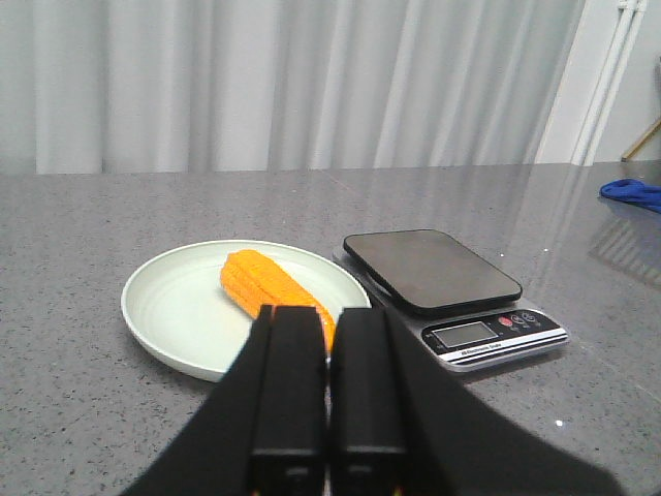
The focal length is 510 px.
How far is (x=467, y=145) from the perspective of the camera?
982 mm

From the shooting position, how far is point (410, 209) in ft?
2.44

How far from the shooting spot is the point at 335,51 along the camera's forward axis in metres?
0.76

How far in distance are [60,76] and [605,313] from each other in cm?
67.9

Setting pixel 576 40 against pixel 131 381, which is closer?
pixel 131 381

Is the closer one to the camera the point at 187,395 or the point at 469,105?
the point at 187,395

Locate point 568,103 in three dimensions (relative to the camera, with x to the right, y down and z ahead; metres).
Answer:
(0.501, -0.256, 1.078)

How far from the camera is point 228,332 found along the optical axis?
40.5cm

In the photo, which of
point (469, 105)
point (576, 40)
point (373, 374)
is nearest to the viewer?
point (373, 374)

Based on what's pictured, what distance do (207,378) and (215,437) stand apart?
0.934ft

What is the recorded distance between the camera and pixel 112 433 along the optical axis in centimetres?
30.3

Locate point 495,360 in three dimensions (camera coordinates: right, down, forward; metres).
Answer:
(0.128, 0.106, 0.399)

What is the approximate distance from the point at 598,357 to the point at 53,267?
493 millimetres

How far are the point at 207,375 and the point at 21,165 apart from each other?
1.597 ft

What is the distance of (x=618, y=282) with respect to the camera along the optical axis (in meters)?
0.60

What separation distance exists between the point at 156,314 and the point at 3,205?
0.29 m

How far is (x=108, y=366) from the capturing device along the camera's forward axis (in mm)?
355

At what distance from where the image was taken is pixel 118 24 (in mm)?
636

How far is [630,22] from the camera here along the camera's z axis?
1.02 metres

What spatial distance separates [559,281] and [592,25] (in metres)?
0.68

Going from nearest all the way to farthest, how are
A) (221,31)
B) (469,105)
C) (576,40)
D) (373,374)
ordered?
(373,374)
(221,31)
(469,105)
(576,40)

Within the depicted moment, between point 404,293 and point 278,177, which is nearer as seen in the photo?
point 404,293

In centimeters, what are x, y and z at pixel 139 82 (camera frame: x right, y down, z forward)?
(-25.1, -18.7, 66.8)
